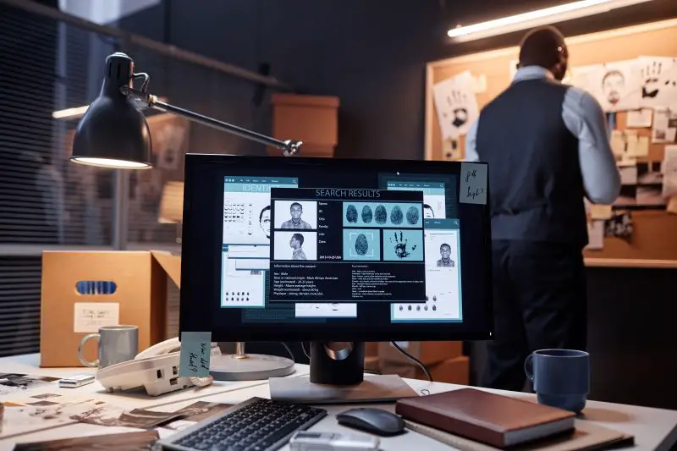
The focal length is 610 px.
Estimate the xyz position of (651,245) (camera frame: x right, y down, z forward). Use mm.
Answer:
(1293, 84, 2527)

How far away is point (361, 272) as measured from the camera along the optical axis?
1.11 metres

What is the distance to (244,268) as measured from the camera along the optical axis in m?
1.08

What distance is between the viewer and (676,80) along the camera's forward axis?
2.48 m

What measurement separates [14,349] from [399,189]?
6.96ft

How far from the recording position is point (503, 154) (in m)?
2.09

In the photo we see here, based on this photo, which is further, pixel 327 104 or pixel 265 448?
pixel 327 104

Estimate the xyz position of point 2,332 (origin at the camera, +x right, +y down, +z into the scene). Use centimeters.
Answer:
(-138, 44, 250)

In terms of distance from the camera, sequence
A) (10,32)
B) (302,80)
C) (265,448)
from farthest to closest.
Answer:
(302,80) → (10,32) → (265,448)

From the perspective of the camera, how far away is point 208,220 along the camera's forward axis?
1.09m

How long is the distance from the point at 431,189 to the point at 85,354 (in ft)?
2.78

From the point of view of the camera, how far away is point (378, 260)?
111cm

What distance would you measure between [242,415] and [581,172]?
5.00ft

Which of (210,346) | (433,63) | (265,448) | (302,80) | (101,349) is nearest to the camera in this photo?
(265,448)

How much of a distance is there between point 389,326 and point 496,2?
7.85 ft

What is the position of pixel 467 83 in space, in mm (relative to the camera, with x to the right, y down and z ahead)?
(642, -707, 3039)

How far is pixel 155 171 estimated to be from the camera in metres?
3.06

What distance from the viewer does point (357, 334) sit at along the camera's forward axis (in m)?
1.09

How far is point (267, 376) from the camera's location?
127cm

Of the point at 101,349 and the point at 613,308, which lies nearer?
the point at 101,349

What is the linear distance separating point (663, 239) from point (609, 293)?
1.07ft

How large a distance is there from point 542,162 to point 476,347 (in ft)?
4.18
